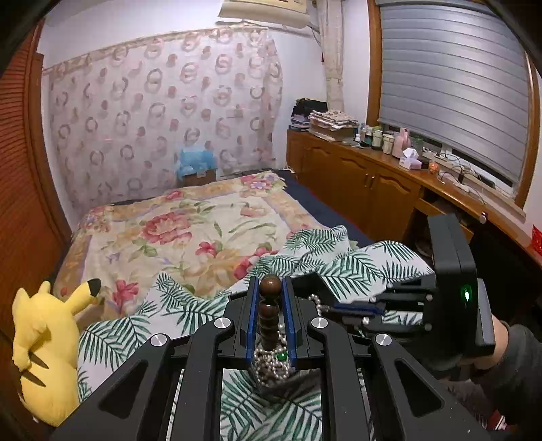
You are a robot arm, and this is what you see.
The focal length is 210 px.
Input: please estimate depth for the surface at (x=329, y=140)
Output: ~5.3 ft
Input: How much distance separates the camera from the surface at (x=381, y=108)?
Output: ~4.8 ft
Input: When you look at this photo, can you tell me which of the two, the surface at (x=337, y=150) or the surface at (x=409, y=184), is positioned farther away from the camera that took it?
Output: the surface at (x=337, y=150)
Input: How far away does the surface at (x=328, y=250) sit from the point where this was shot?
Output: ~2.3 ft
Input: how far is it the surface at (x=381, y=108) to the surface at (x=409, y=184)
Output: ~3.1 ft
Input: I'd like the distance from the camera to the surface at (x=310, y=209).
Output: ~3.7 ft
